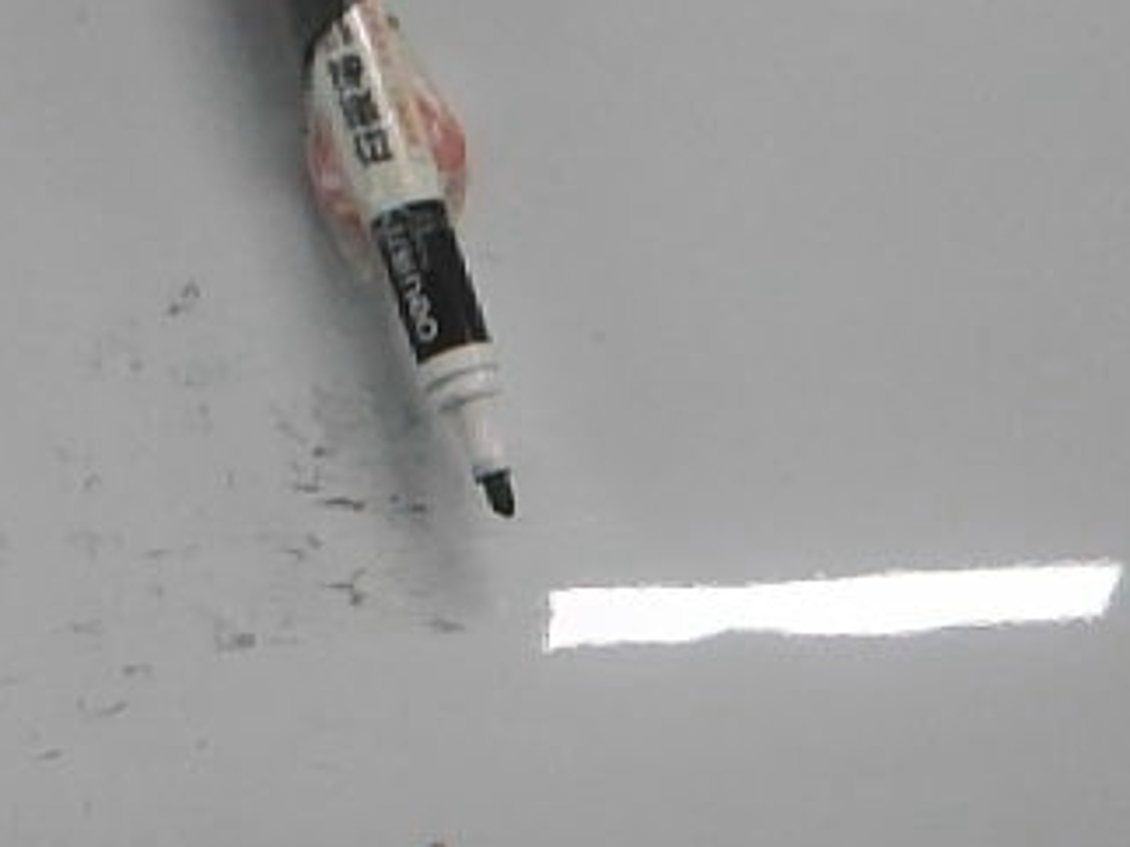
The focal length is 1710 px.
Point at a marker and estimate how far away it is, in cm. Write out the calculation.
Pixel: (383, 127)
Opposite edges: (322, 197), (460, 157)
Apparent span = √((460 − 322)² + (197 − 157)²) = 144 px
True span ≈ 2.6 cm
Depth = focal length × true span / apparent span = 1710 × 2.6 / 144 = 30.9 cm
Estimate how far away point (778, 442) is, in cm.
32.7
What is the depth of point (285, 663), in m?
0.326
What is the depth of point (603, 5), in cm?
33.4
